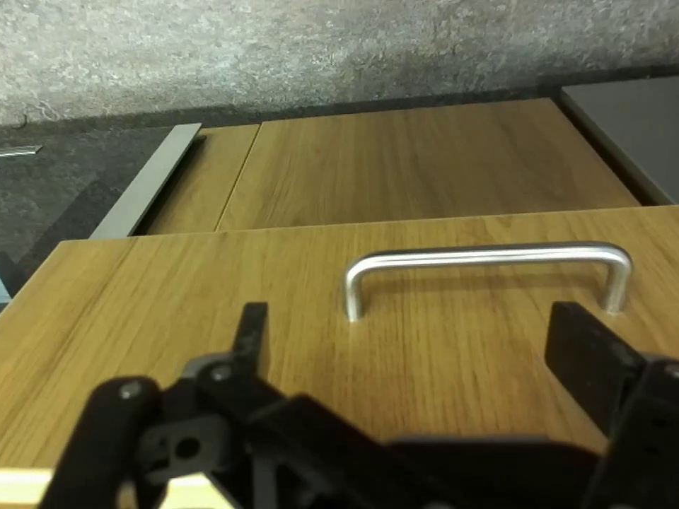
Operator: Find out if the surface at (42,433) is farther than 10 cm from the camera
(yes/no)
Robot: yes
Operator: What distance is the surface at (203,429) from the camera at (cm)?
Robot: 11.3 cm
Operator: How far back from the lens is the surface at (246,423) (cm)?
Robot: 9.5 cm
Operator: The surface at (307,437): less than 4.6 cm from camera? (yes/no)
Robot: no
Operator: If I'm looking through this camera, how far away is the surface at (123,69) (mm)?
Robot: 938 mm
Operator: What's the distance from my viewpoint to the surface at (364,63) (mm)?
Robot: 903 mm
